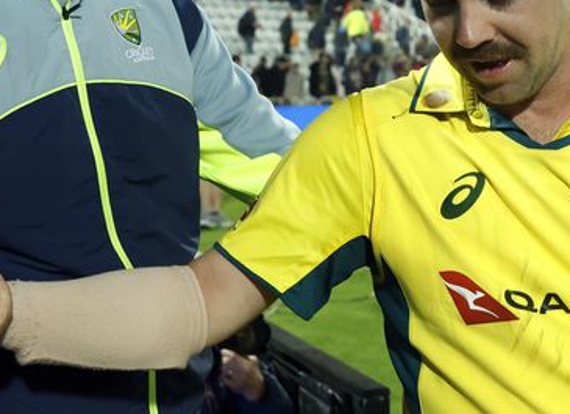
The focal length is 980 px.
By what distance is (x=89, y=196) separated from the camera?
1.94 m

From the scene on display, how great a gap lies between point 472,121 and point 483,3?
217mm

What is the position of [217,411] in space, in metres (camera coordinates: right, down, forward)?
(-0.21, 0.67, 3.36)

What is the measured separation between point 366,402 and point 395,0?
27.1 meters

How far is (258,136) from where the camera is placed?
7.78 ft

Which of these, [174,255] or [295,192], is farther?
[174,255]

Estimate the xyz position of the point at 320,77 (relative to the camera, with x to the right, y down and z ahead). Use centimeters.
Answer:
(74, -270, 2026)

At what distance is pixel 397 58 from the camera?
79.1 feet

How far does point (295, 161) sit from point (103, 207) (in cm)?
43

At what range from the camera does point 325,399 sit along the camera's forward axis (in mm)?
2735

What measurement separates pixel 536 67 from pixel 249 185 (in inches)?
37.9

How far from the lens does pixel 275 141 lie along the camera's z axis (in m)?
2.41

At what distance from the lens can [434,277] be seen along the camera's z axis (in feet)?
5.38

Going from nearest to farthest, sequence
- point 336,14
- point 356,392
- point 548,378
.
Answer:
1. point 548,378
2. point 356,392
3. point 336,14

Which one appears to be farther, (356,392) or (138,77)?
(356,392)

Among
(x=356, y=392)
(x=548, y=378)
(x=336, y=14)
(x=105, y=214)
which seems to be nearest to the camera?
(x=548, y=378)

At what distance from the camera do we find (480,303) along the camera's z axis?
160cm

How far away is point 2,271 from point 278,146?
75cm

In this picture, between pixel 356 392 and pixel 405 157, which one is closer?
pixel 405 157

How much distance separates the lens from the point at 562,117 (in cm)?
163

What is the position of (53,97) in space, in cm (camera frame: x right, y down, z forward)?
(-43, -21, 191)

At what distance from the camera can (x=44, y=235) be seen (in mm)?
1916

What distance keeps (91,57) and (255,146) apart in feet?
1.71
